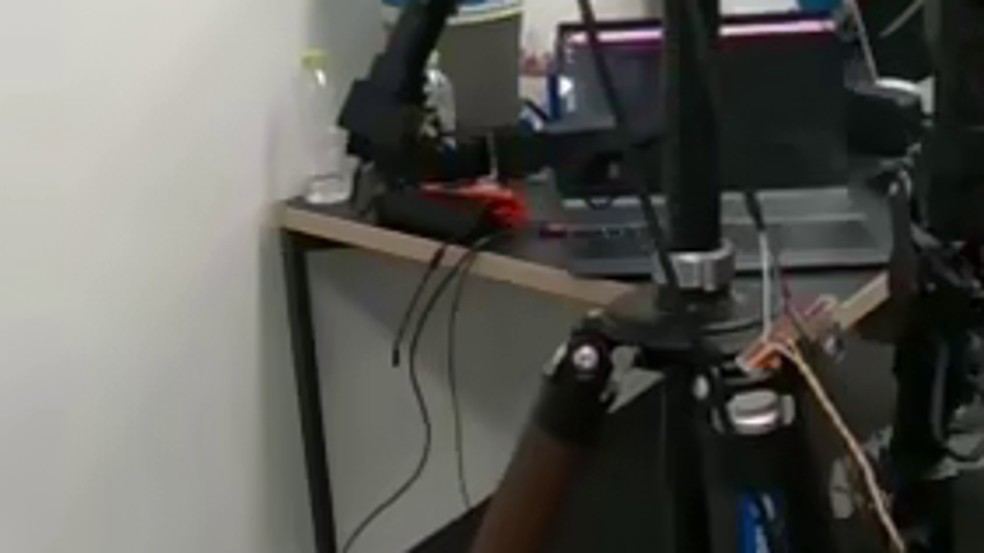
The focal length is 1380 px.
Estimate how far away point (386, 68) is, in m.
0.857
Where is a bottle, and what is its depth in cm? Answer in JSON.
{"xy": [323, 183], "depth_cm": 190.0}
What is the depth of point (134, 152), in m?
1.689
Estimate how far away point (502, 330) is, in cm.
231.3
